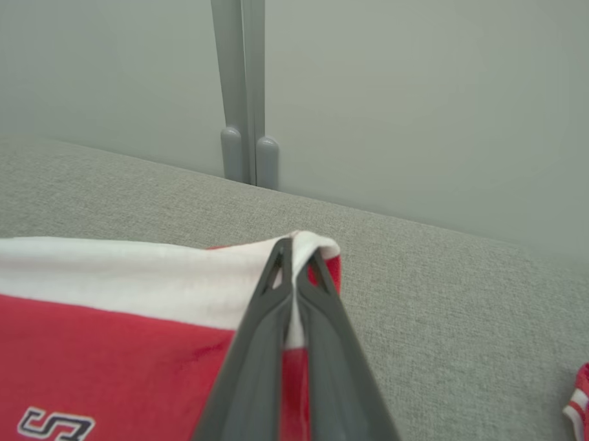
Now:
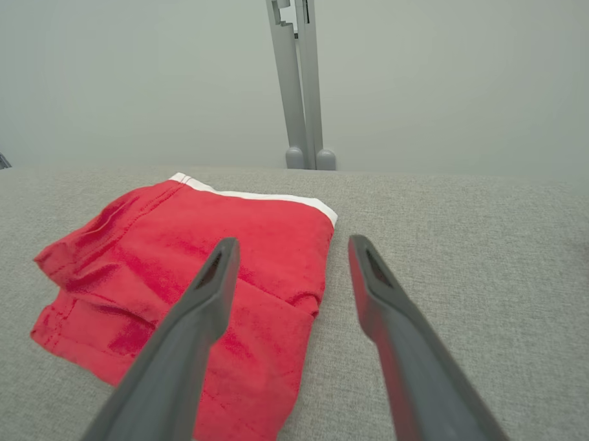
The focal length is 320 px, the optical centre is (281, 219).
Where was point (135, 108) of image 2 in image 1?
[35, 45]
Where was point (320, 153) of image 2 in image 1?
[261, 141]
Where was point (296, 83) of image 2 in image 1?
[236, 48]
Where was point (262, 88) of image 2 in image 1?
[194, 47]
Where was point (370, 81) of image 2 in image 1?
[325, 63]
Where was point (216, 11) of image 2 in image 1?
out of view
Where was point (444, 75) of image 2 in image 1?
[415, 73]
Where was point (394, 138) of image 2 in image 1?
[346, 138]
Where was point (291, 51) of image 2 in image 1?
[231, 5]
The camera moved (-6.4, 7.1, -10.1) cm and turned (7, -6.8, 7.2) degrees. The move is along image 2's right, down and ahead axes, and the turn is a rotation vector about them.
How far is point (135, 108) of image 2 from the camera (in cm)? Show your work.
In image 1: (35, 45)
Lens distortion: too large to triangulate
Depth ≈ 73.8 cm
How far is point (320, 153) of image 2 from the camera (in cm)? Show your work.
In image 1: (261, 141)
Lens distortion: small
Without the rotation = (261, 141) rotated by (-7, 6.8, -7.2) degrees = (292, 182)
Parallax in y = 182 − 153 = 29 px
Pixels from centre = 182 − 219 = -37 px
Depth = (focal length × move down − pixels from centre × move ahead) ÷ parallax = (320 × 7.1 − (-37) × (-10.1)) ÷ 29 = (2272 − 373.7) ÷ 29 = 1898.3 ÷ 29 = 65.5 cm
